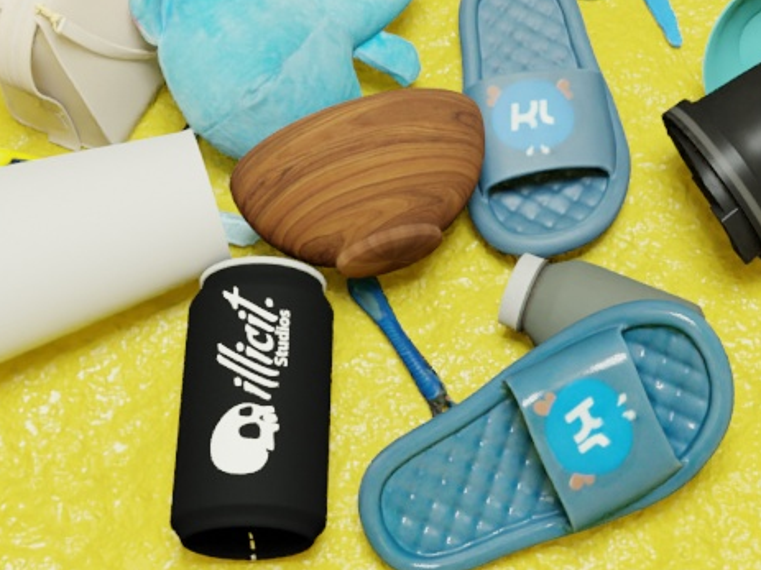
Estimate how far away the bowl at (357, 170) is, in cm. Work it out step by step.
Endpoints: (229, 182), (478, 182)
Real size ≈ 13.8 cm
Apparent size = 478 − 229 = 249 px
Focal length ≈ 1510 px
Distance from the camera = focal length × real size / apparent size = 1510 × 13.8 / 249 = 83.7 cm
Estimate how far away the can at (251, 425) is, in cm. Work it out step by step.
Endpoints: (264, 255), (245, 559)
Real size ≈ 16.3 cm
Apparent size = √((264 − 245)² + (559 − 255)²) = 305 px
Distance from the camera = focal length × real size / apparent size = 1510 × 16.3 / 305 = 80.7 cm
